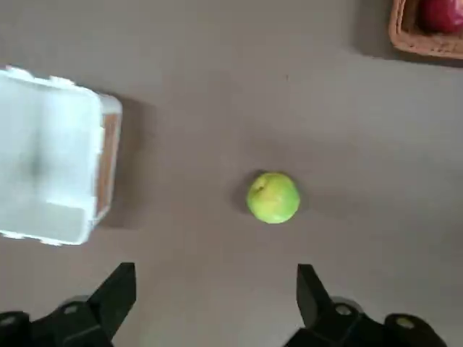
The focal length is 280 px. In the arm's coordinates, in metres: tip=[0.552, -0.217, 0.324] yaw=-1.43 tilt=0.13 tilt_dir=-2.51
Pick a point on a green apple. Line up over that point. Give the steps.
Green apple: pixel (273, 197)
Spot straight below the gripper: (219, 162)
Gap right in the image ≈ 0.081 m
Gap up in the image ≈ -0.045 m
Image right, in the arm's axes = (cos(yaw), sin(yaw)) = (cos(-1.43), sin(-1.43)) = (0.140, -0.990)
Image up, in the arm's axes = (-sin(yaw), cos(yaw)) = (0.990, 0.140)
Move = gap right · image right + gap up · image up = 0.081 · (0.140, -0.990) + (-0.045) · (0.990, 0.140) = (-0.033, -0.086) m
Goal = tip + move = (0.552, -0.217) + (-0.033, -0.086) = (0.519, -0.303) m
Distance to move = √((-0.033)² + (-0.086)²) = 0.092 m
Already lined up (within 0.02 m)? 0.092 ≥ 0.02, so no
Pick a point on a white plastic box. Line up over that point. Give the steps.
White plastic box: pixel (43, 156)
Spot straight below the gripper: (219, 162)
Gap right in the image ≈ -0.288 m
Gap up in the image ≈ 0.016 m
Image right, in the arm's axes = (cos(yaw), sin(yaw)) = (cos(-1.43), sin(-1.43)) = (0.140, -0.990)
Image up, in the arm's axes = (-sin(yaw), cos(yaw)) = (0.990, 0.140)
Move = gap right · image right + gap up · image up = -0.288 · (0.140, -0.990) + 0.016 · (0.990, 0.140) = (-0.024, 0.287) m
Goal = tip + move = (0.552, -0.217) + (-0.024, 0.287) = (0.528, 0.070) m
Distance to move = √((-0.024)² + 0.287²) = 0.288 m
Already lined up (within 0.02 m)? 0.288 ≥ 0.02, so no
